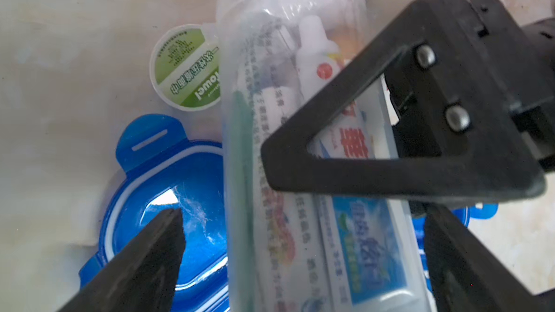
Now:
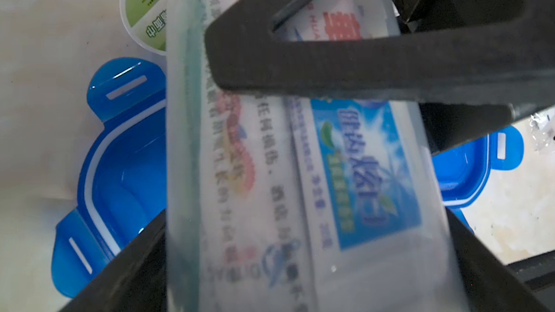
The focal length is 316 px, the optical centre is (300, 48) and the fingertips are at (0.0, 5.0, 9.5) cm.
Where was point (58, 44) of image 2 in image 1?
[90, 99]
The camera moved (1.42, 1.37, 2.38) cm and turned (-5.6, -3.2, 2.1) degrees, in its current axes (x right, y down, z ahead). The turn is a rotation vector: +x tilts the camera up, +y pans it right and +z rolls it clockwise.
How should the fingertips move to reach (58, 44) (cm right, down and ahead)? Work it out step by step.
Same point in image 1: (90, 99)
Lens distortion: small
Corrected for the turn = (90, 99) rotated by (5.6, 3.2, -2.1) degrees = (118, 73)
Parallax in x = 118 - 58 = 60 px
Pixels from centre = 118 - 300 = -182 px
Depth = (focal length · move right - pixels from centre · move ahead) / parallax = (316 · 1.42 - (-182) · 2.38) / 60 = (448.72 - (-433.16)) / 60 = 881.88 / 60 = 14.7 cm
Right of the camera = (x - centre x) · depth / focal length = (58 - 300) · 14.7 / 316 = -11.3 cm
Down from the camera = (y - centre y) · depth / focal length = (44 - 48) · 14.7 / 316 = -0.2 cm
From the fingertips = (right, down, depth) - fingertips = (-11.3, -0.2, 14.7) - (0.0, 5.0, 9.5) = (-11.3, -5.2, 5.2) cm
Is that point where the fingertips would close? no
